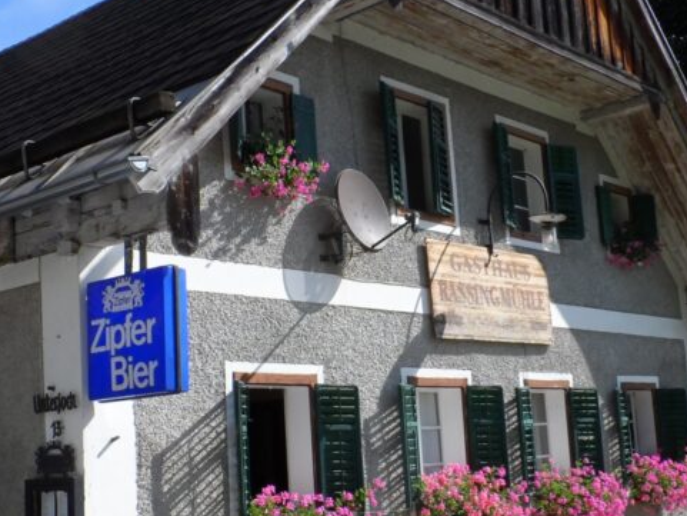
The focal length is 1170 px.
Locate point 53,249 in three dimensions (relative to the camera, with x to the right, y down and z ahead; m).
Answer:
(-1.81, -0.05, 7.33)

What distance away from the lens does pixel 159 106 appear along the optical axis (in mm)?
6649

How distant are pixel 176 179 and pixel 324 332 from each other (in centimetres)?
186

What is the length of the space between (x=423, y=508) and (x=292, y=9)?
12.9 feet

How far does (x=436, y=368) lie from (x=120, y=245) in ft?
10.8

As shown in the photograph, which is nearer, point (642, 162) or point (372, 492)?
point (372, 492)

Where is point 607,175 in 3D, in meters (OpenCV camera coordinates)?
(2.85, -0.89, 12.64)

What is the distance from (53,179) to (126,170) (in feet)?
2.13

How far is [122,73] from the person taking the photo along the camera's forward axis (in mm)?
8590

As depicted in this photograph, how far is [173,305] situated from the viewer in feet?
21.8

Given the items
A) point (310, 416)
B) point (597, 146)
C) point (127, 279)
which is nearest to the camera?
point (127, 279)

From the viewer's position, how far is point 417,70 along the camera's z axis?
33.8 feet

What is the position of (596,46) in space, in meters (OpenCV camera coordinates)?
(2.39, -2.00, 11.15)

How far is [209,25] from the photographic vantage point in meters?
8.54

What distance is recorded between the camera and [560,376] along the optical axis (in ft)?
36.4

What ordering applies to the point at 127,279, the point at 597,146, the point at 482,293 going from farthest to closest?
the point at 597,146 > the point at 482,293 > the point at 127,279

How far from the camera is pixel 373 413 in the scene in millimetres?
9031

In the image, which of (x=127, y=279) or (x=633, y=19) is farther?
(x=633, y=19)

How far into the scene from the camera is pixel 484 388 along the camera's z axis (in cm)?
1003

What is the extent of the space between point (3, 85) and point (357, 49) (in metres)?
4.05

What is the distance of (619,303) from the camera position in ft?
40.2

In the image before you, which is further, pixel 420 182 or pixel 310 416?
pixel 420 182

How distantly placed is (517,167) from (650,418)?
3.22 m
